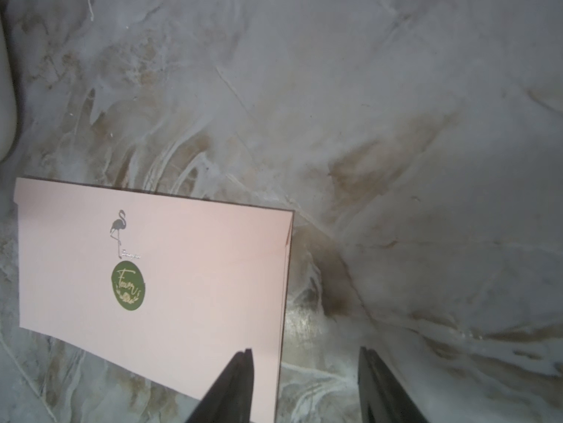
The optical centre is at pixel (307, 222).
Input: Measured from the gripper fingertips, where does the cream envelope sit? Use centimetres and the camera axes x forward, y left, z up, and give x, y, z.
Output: (5.7, 8.7, -0.2)
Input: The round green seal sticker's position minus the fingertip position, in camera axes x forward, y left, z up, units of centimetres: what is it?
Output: (6.5, 11.6, 1.6)
